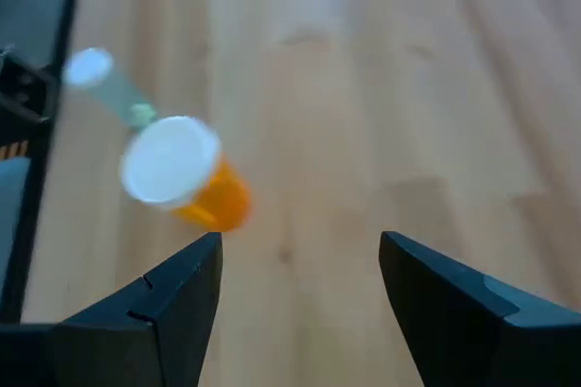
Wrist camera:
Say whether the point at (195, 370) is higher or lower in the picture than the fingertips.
lower
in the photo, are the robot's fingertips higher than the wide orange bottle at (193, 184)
no
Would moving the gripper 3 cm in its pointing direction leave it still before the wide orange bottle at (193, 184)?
yes
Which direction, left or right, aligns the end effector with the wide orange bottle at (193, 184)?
left
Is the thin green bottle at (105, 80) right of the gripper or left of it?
left
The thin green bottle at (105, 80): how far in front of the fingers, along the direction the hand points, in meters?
0.128 m
